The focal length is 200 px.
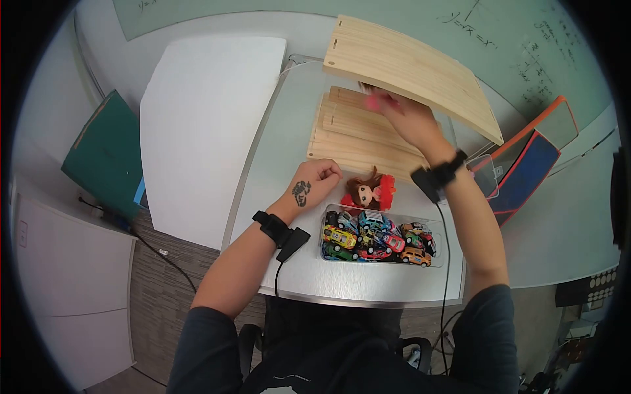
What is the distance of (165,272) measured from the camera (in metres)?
0.846

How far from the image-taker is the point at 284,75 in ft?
1.666

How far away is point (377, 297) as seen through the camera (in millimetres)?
367

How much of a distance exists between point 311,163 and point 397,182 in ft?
0.715

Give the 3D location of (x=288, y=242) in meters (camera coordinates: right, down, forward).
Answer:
(-0.051, 0.076, 0.343)

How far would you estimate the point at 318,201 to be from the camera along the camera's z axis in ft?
1.154

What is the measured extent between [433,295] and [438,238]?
0.140m

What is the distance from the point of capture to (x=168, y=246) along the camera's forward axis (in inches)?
35.00

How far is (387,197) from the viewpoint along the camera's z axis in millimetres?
384

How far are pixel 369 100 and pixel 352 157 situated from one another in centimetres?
13.2

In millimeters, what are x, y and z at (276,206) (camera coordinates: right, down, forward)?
(-73, 13, 347)

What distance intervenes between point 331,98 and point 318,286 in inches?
15.10

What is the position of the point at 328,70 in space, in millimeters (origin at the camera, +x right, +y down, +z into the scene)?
(13, -156, 211)

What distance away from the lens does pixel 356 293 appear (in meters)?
0.368

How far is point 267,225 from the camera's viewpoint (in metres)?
0.324

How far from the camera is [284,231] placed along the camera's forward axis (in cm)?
34.4
